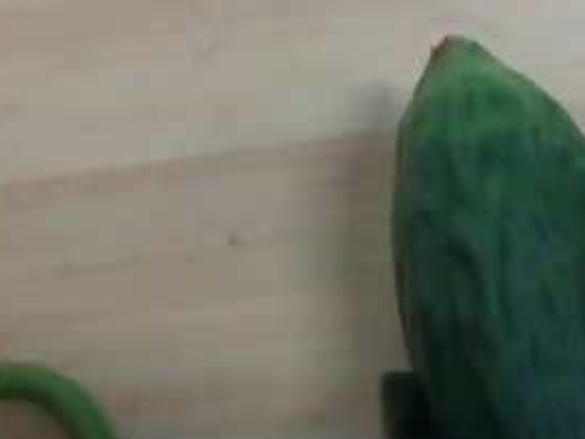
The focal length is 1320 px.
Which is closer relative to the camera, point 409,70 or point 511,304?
point 511,304

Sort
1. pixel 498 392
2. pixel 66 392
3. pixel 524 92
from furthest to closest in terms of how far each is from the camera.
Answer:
pixel 66 392
pixel 524 92
pixel 498 392

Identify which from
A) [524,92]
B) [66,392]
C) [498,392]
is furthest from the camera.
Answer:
[66,392]

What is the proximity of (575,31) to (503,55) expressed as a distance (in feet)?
0.041

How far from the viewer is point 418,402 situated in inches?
6.96

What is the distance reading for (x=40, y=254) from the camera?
0.221 meters

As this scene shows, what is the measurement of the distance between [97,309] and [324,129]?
48 mm

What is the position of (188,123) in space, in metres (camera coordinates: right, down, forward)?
(-0.017, -0.016, 0.225)

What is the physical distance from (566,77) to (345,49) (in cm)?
3.7

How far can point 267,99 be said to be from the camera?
0.225m

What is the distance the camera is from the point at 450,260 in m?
0.170

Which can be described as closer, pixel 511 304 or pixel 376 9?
pixel 511 304

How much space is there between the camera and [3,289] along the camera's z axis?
220 millimetres

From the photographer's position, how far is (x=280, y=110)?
22.4cm

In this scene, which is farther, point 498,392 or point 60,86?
point 60,86

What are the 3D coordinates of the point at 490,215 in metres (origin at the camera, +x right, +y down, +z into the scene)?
(0.025, -0.001, 0.169)

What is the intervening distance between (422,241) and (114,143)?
0.231ft

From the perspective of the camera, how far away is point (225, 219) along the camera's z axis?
22.0cm

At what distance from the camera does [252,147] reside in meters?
0.223

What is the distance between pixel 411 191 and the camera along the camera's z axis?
0.182 metres

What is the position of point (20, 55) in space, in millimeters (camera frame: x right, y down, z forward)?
(-47, -28, 232)

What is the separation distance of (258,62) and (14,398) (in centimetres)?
6.9

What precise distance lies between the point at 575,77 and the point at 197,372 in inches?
3.12
